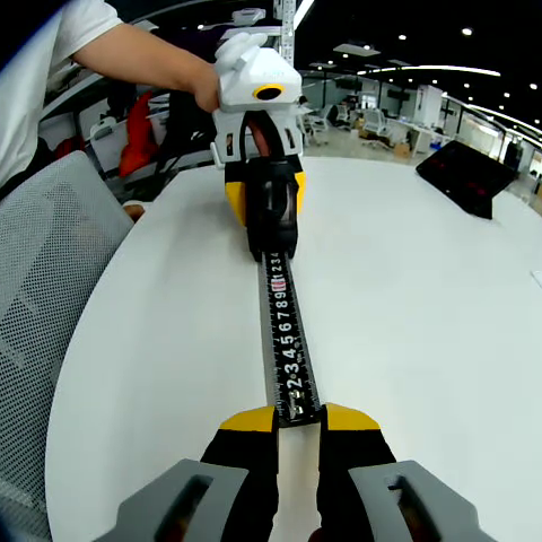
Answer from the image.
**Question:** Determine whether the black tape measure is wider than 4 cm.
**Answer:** no

